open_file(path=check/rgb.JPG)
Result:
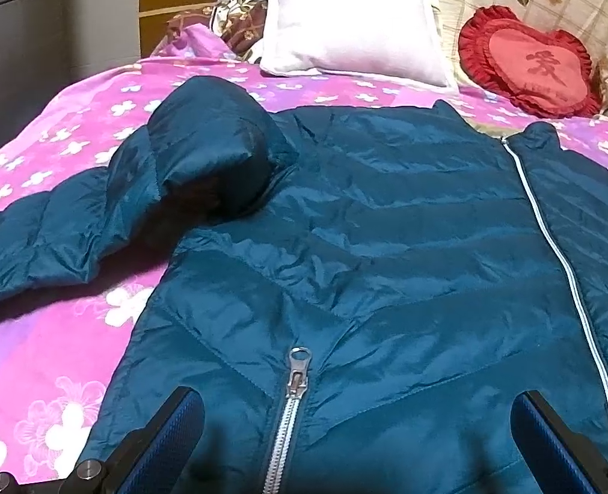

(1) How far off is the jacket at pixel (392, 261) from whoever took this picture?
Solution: Maybe 22.2 centimeters.
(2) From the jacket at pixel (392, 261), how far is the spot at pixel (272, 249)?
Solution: Somewhere around 7.3 centimeters.
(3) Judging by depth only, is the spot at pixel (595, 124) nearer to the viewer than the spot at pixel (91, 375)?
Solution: no
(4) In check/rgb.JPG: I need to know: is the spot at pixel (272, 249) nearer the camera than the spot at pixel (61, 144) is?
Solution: yes
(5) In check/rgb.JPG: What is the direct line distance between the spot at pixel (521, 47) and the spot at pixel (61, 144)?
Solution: About 106.3 centimeters, straight-line.
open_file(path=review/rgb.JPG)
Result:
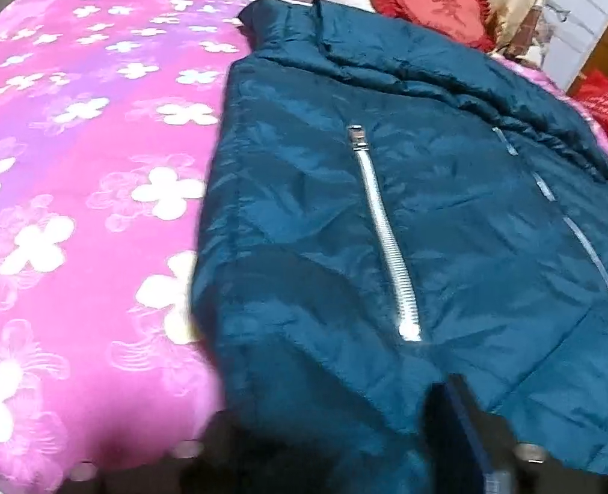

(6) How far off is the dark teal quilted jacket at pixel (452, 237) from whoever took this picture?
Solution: About 18.2 centimeters from the camera.
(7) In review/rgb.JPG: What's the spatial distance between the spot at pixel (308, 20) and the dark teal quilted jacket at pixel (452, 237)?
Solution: Estimated: 29.2 centimeters.
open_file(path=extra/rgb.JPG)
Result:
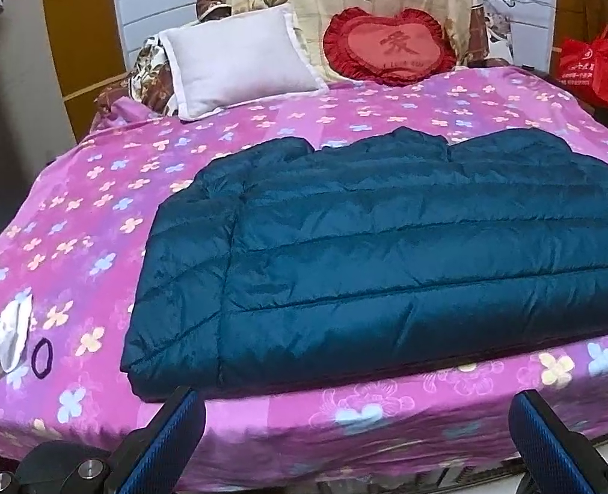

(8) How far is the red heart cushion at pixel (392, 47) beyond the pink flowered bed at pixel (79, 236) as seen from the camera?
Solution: I'd say 58.8 centimeters.
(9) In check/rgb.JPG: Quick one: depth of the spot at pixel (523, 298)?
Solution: I'd say 19.7 centimeters.
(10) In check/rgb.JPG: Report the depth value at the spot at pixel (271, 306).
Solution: It's 19.2 centimeters away.
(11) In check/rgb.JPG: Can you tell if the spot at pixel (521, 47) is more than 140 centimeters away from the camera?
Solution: no
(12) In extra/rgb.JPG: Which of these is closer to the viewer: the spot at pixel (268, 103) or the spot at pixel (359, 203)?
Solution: The spot at pixel (359, 203), I think.
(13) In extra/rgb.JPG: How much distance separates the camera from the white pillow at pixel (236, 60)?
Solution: About 92.4 centimeters from the camera.
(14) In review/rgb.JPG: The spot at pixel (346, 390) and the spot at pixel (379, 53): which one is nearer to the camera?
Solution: It looks like the spot at pixel (346, 390) is nearer.
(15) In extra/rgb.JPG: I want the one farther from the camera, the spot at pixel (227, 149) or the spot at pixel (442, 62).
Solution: The spot at pixel (442, 62) is the farther one.
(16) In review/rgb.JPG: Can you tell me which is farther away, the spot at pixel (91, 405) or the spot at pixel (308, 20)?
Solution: Farther: the spot at pixel (308, 20)
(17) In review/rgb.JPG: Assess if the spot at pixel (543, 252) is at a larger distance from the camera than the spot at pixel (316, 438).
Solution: yes
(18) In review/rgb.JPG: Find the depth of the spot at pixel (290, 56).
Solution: About 29.7 centimeters from the camera.
